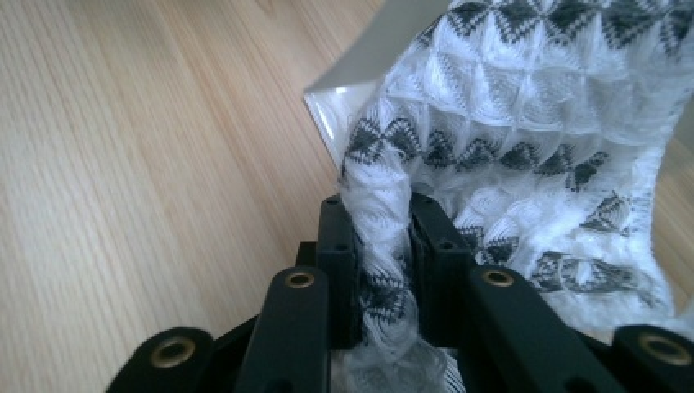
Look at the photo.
### Could you estimate how far the point at 626,49 is from the camera?
[1] 170 mm
[2] 81 mm
[3] 118 mm
[4] 246 mm
[2]

### Camera distance of the point at 540,148?
[1] 200 mm
[2] 20 mm
[3] 94 mm
[4] 44 mm
[3]

### The white cloth at pixel 524,131 — depth?
[1] 90 mm
[2] 129 mm
[1]

### Tell me the distance between the camera and the point at 139,36.
[1] 31 mm
[2] 63 mm
[3] 132 mm
[4] 15 mm
[3]

### camera to the point at 36,241 distance pls
[1] 150 mm
[2] 96 mm
[3] 367 mm
[4] 235 mm
[2]

### Range to the point at 632,243?
[1] 104 mm
[2] 226 mm
[3] 1062 mm
[4] 490 mm
[1]

